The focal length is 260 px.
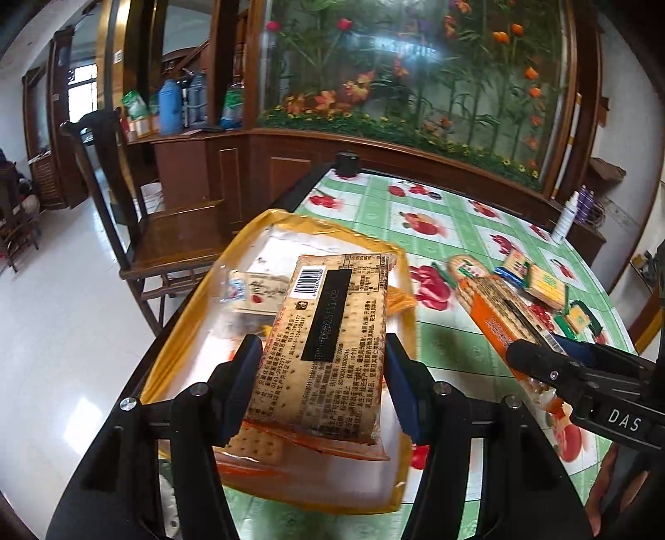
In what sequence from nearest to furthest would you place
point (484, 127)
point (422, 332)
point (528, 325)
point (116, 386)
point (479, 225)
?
point (528, 325) → point (422, 332) → point (479, 225) → point (116, 386) → point (484, 127)

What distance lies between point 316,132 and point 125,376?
4.837ft

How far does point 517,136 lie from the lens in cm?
96.3

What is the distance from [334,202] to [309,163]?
2.989ft

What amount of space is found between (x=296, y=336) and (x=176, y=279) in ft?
2.998

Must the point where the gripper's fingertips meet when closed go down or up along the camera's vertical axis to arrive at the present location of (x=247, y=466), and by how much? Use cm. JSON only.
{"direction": "down", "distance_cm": 9.4}

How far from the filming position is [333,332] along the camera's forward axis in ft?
0.370

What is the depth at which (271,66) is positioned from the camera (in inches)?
40.30

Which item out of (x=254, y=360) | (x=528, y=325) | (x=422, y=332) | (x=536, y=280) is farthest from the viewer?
(x=536, y=280)

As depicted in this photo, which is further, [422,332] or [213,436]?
[422,332]

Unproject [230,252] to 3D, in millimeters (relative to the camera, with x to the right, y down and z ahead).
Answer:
(-87, -19, 240)

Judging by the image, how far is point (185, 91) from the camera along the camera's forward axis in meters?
1.102

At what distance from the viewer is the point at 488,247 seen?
1.366 feet

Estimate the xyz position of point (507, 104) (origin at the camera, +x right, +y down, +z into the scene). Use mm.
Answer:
(1015, -907, 871)

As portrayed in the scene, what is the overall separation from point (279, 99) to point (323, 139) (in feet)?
1.163

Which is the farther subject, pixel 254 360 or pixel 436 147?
pixel 436 147

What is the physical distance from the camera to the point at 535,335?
0.397 ft

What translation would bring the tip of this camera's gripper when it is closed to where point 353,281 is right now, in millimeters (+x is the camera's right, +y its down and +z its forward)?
(18, -30, 3)

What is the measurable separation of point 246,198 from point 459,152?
1.249 meters

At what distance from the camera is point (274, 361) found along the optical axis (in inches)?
4.12

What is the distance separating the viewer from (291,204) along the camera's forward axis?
0.435m

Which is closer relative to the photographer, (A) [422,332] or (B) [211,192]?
(A) [422,332]

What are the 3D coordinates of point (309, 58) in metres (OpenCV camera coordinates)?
(-0.054, -1.091, 0.971)

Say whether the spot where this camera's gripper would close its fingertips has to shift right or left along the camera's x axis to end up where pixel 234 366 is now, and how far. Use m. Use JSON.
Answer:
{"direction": "left", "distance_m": 0.032}

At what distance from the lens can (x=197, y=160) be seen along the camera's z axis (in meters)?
1.191

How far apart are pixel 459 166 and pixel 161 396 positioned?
1409 mm

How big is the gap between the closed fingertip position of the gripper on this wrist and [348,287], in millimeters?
31
